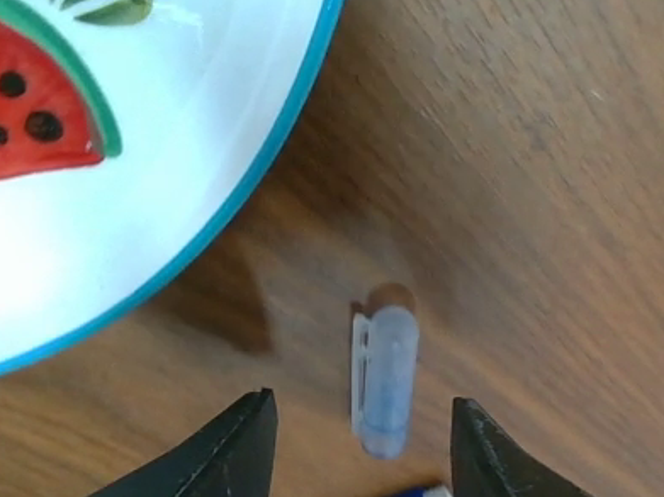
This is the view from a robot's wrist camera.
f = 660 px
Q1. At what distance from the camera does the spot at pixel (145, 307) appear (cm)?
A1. 15.0

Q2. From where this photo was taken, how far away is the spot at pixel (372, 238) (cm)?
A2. 14.4

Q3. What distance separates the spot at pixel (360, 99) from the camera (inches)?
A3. 5.0

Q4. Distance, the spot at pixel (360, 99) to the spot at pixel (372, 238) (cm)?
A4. 3.1

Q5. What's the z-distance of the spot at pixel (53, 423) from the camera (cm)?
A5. 16.6

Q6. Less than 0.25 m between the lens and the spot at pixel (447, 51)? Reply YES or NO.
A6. YES

